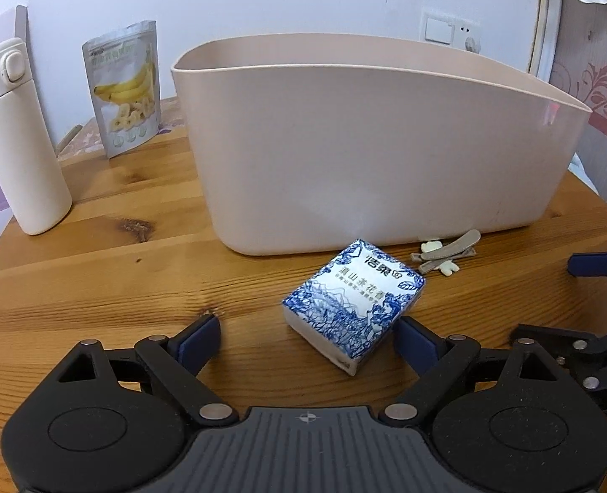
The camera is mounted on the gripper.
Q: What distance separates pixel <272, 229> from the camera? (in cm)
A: Pixel <272, 229> sits about 17.3 centimetres away.
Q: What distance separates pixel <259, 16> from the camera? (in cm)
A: Pixel <259, 16> sits about 44.9 centimetres away.
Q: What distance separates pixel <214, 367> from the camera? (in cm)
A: Pixel <214, 367> sits about 14.3 centimetres away.
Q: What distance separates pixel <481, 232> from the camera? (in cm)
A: Pixel <481, 232> sits about 20.7 centimetres away.
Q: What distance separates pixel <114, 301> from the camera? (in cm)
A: Pixel <114, 301> sits about 17.1 centimetres away.
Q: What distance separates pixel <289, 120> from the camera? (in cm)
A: Pixel <289, 120> sits about 12.5 centimetres away.
